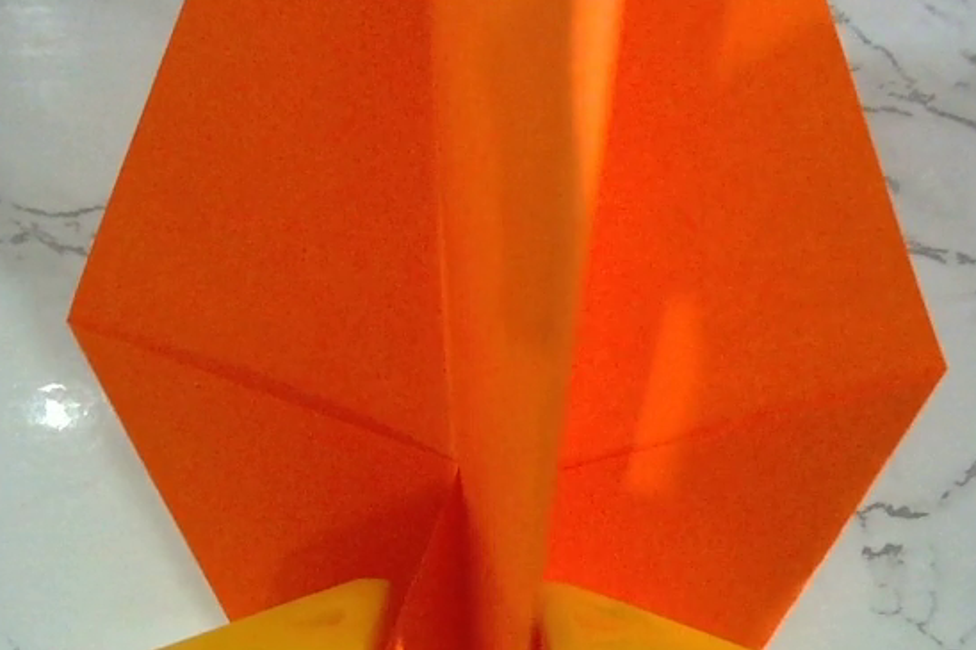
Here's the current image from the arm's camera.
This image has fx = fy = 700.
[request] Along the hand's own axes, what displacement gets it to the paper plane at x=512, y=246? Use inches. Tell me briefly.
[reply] It's 0.3 inches to the right, 1.7 inches up and 1.1 inches forward.
